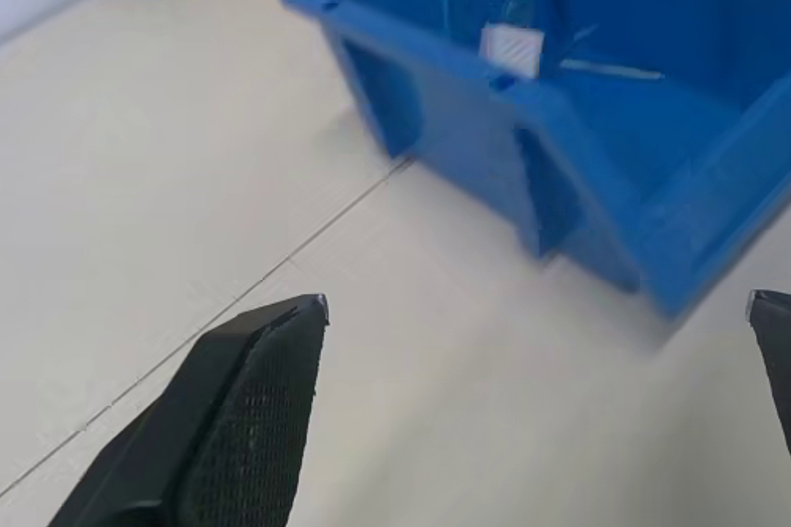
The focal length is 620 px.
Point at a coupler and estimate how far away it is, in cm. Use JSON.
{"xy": [508, 44], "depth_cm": 25.5}
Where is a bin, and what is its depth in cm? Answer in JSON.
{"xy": [725, 178], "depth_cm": 18.1}
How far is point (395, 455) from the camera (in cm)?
19.4
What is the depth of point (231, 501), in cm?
6.6
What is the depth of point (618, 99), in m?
0.27
